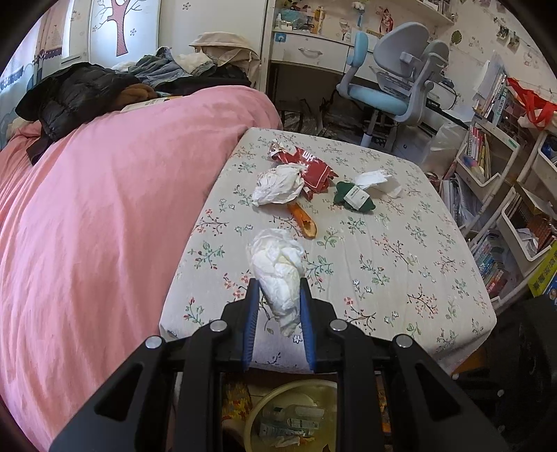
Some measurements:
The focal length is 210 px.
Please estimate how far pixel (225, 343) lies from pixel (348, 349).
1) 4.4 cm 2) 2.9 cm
1
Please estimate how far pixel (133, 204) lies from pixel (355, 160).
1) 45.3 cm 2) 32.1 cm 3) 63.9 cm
1
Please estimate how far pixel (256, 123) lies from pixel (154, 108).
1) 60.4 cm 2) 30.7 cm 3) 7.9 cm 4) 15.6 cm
2
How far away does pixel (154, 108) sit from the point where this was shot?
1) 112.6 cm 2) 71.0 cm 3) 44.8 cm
3
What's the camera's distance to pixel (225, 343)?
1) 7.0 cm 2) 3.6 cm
1
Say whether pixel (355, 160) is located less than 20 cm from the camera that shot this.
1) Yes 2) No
2
